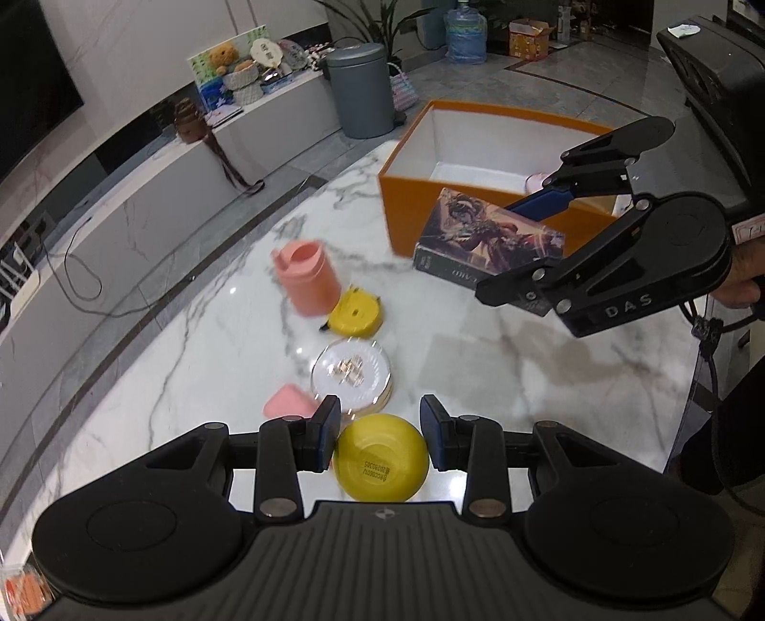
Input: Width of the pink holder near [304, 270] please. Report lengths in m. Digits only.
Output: 0.053
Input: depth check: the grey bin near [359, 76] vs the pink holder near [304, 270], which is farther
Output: grey bin
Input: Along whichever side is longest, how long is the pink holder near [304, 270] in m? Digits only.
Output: 0.087
